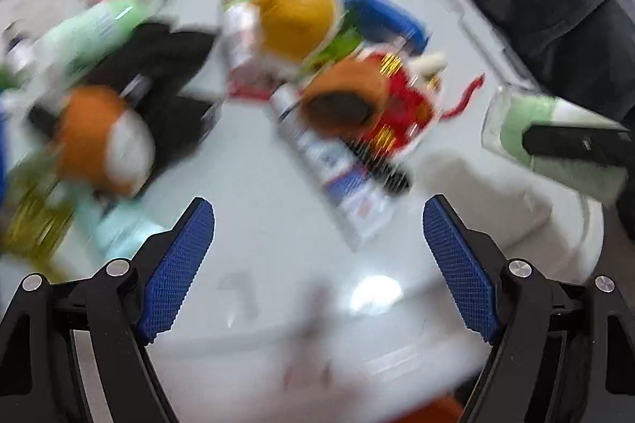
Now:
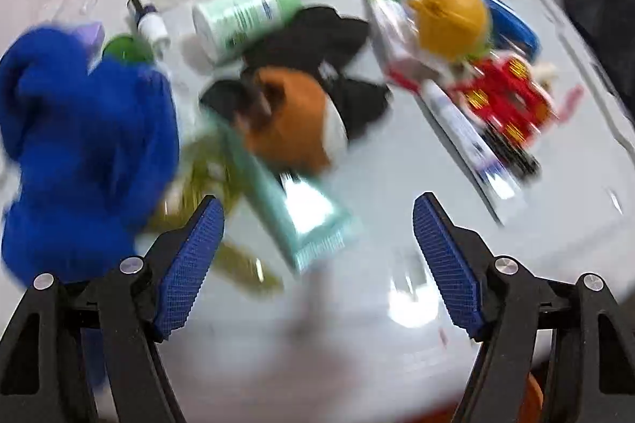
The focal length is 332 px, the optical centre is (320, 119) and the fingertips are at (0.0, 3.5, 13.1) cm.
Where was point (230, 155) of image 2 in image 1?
[59, 179]
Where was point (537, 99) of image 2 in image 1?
[414, 95]
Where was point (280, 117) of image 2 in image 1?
[65, 139]
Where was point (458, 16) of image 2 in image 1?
[294, 12]
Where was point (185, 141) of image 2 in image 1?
[16, 167]
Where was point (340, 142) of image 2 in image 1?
[132, 162]
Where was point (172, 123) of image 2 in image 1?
[4, 150]
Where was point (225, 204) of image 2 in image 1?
[53, 227]
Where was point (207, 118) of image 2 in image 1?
[37, 143]
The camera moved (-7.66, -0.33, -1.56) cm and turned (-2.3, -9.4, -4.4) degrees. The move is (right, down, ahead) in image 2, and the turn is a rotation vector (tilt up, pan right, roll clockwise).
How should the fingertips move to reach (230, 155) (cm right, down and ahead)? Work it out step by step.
In image 1: (59, 179)
Lens distortion: too large to triangulate
Estimated depth ≈ 17.7 cm
Right of the camera ≈ -5.0 cm
Down from the camera ≈ 2.0 cm
Offset = (right, down, depth) − fingertips = (-5.0, 2.0, 17.7) − (0.0, 3.5, 13.1) = (-5.0, -1.5, 4.6) cm
Between the fingers? no
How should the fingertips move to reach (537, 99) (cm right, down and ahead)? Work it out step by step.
In image 1: (414, 95)
Lens distortion: too large to triangulate
Estimated depth ≈ 23.7 cm
Right of the camera ≈ 18.4 cm
Down from the camera ≈ -1.7 cm
Offset = (right, down, depth) − fingertips = (18.4, -1.7, 23.7) − (0.0, 3.5, 13.1) = (18.4, -5.2, 10.6) cm
Between the fingers? no
